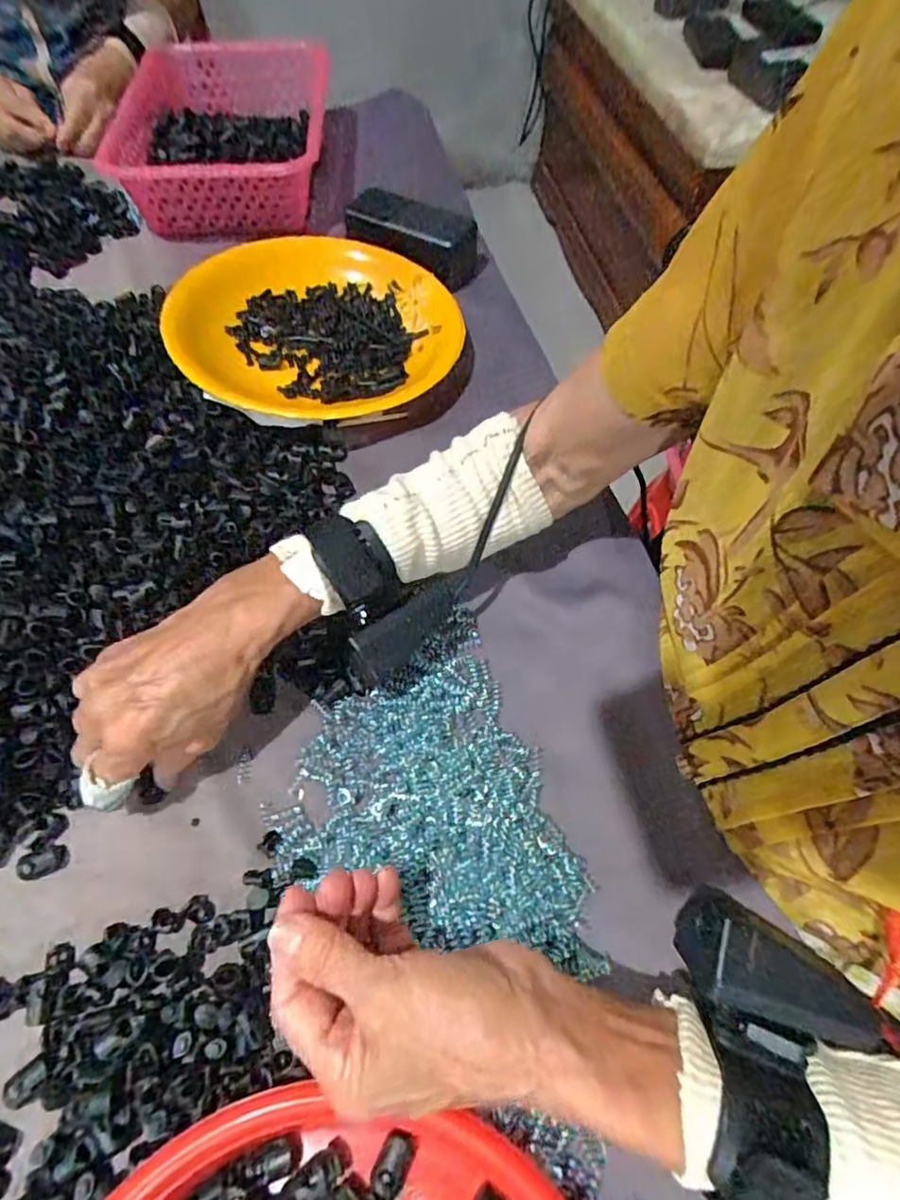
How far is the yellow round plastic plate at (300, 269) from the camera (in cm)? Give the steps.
Endpoints: (160, 330), (466, 330)
True span ≈ 26.5 cm
Span in the image = 466 - 160 = 306 px
Focal length ≈ 580 px
Depth = focal length * true span / span in the image = 580 * 26.5 / 306 = 50.2 cm
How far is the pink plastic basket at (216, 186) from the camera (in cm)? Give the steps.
Endpoints: (100, 141), (322, 140)
True span ≈ 24.9 cm
Span in the image = sqrt((322 - 100)^2 + (141 - 140)^2) = 222 px
Depth = focal length * true span / span in the image = 580 * 24.9 / 222 = 65.1 cm
